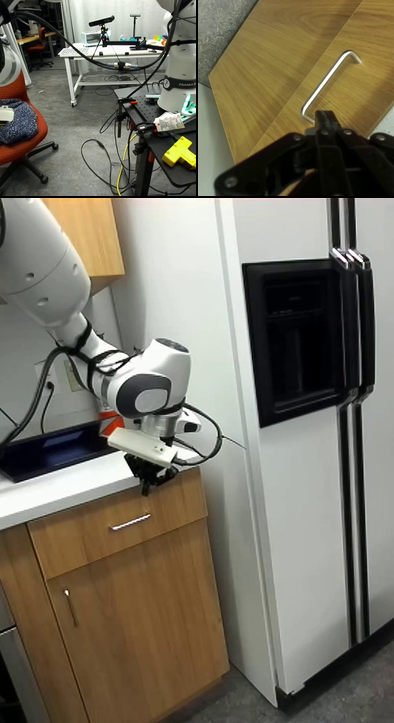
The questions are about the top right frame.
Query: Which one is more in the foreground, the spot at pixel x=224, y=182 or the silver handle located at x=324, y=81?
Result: the spot at pixel x=224, y=182
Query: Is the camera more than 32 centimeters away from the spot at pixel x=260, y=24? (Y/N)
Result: Y
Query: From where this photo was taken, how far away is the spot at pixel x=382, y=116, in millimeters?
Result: roughly 222 millimeters
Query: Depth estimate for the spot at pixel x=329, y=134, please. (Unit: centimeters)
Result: roughly 12.7 centimeters
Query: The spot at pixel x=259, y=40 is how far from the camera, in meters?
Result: roughly 0.583 meters
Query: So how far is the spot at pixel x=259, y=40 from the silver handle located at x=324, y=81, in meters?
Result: roughly 0.364 meters
